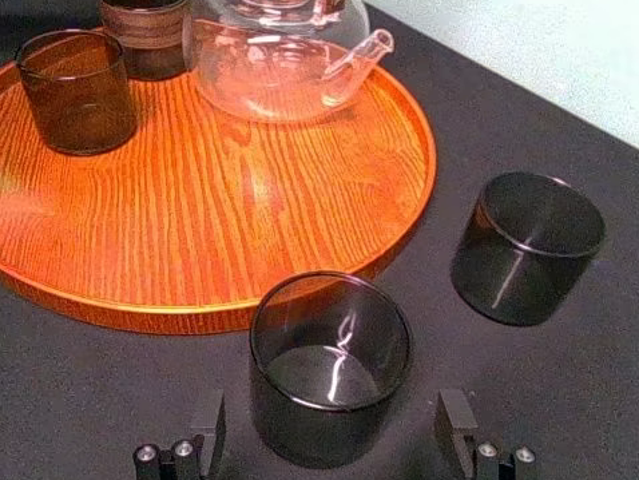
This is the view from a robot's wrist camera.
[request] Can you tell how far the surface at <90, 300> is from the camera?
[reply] ~25.4 centimetres
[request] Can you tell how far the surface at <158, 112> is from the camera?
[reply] ~39.6 centimetres
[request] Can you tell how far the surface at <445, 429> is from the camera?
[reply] ~16.6 centimetres
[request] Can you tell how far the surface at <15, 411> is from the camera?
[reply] ~23.2 centimetres
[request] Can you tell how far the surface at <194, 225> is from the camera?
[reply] ~31.7 centimetres
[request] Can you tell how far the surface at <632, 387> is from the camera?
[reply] ~26.7 centimetres
